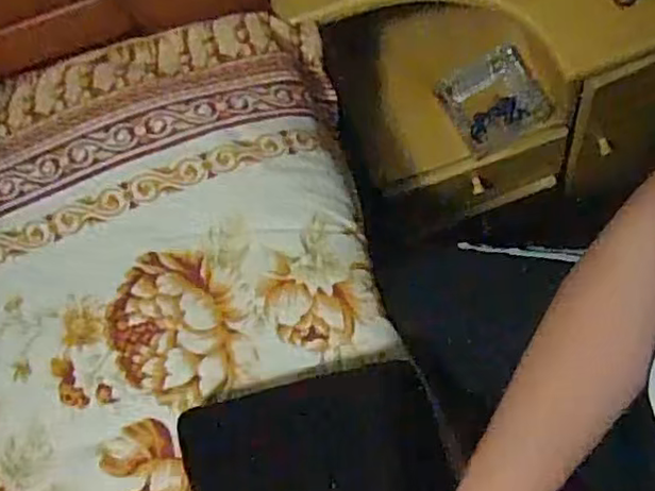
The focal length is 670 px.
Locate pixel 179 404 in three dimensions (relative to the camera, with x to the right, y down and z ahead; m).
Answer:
(-0.120, 0.136, 0.587)

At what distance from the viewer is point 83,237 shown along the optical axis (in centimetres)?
64.2

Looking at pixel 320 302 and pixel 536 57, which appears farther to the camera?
pixel 536 57

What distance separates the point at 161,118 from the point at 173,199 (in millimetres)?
74

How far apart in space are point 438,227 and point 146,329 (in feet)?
1.493

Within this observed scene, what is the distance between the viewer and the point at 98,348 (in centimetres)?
61.4

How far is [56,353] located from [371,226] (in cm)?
43.1

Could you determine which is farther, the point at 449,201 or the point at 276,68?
the point at 449,201

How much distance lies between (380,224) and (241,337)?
14.67 inches

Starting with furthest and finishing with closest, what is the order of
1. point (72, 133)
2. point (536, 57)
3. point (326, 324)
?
point (536, 57)
point (72, 133)
point (326, 324)

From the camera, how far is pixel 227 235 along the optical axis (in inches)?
24.36

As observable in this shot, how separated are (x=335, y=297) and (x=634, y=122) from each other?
1.548 ft

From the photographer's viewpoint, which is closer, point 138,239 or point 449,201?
point 138,239

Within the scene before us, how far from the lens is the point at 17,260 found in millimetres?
651

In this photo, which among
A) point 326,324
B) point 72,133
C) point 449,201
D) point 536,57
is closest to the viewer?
point 326,324

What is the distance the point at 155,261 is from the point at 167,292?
1.16 inches

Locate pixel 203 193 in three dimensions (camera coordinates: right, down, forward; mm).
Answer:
(-103, -42, 627)

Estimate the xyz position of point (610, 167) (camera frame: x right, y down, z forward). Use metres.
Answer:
(0.383, -0.106, 0.870)

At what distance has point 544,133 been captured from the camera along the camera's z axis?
79.3 centimetres

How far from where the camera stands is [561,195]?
2.987ft

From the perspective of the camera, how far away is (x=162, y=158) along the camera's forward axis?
2.093 feet

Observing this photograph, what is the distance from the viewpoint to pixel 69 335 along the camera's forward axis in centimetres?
62.3

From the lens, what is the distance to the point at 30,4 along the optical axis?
66.7cm
